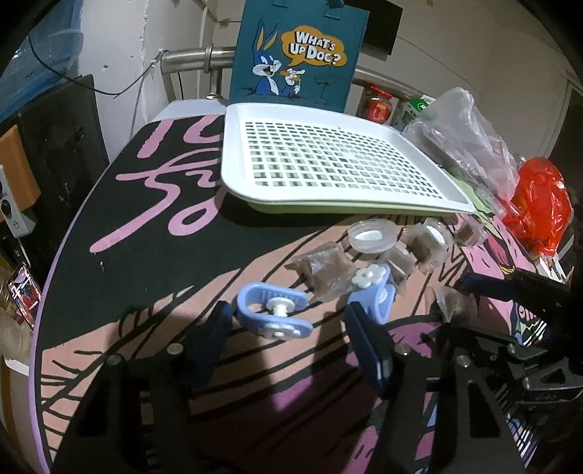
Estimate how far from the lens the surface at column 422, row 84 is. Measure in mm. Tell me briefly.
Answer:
The depth is 1307 mm.
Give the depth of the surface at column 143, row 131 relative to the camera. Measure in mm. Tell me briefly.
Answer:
That's 268 mm.
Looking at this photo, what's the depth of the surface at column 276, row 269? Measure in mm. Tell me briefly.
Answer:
It's roughly 153 mm from the lens.
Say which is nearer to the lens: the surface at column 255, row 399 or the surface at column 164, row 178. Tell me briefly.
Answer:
The surface at column 255, row 399, I think.
